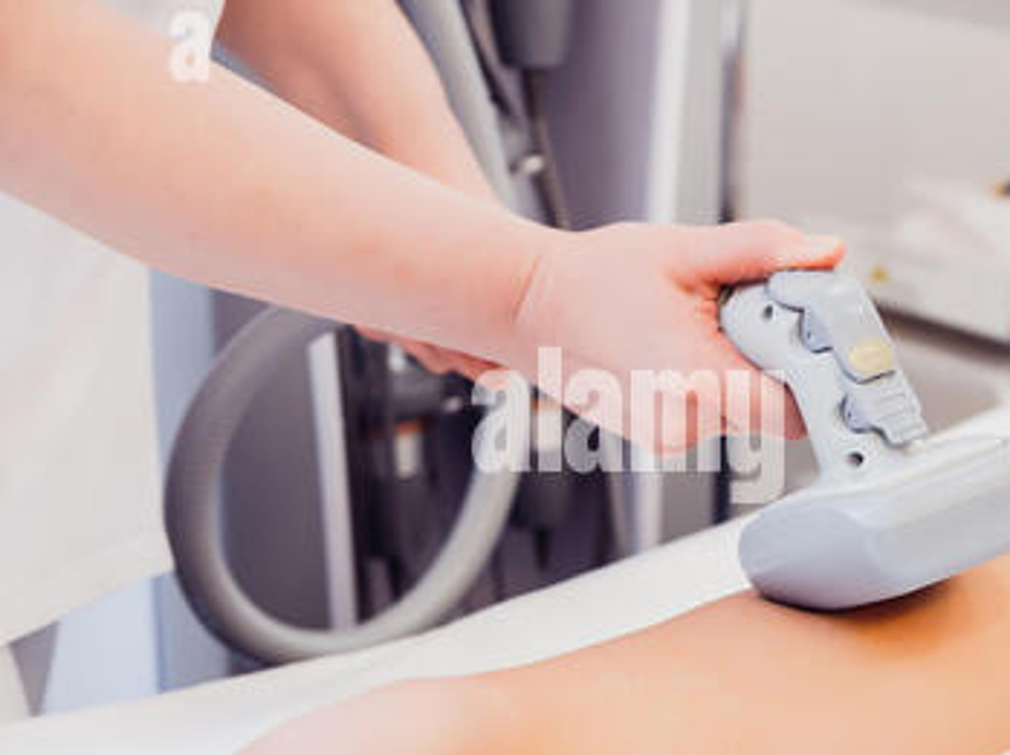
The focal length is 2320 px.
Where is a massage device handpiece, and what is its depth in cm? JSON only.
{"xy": [869, 458], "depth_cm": 94.0}
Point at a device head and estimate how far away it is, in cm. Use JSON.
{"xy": [895, 525], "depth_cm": 91.8}
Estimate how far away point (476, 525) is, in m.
1.444
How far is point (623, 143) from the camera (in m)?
1.546
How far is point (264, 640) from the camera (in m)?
1.344
